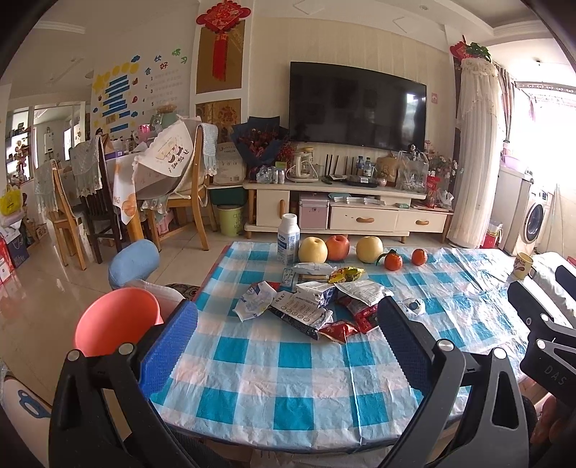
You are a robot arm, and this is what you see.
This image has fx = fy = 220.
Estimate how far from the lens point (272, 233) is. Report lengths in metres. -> Approx. 1.790 metres
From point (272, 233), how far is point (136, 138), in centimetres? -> Approx. 133.9 centimetres
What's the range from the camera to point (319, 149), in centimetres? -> Approx. 172.0 centimetres
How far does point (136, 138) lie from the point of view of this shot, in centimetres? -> Approx. 122.0 centimetres
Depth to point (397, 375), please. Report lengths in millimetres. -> Approx. 290 millimetres
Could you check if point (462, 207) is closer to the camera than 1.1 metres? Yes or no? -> No
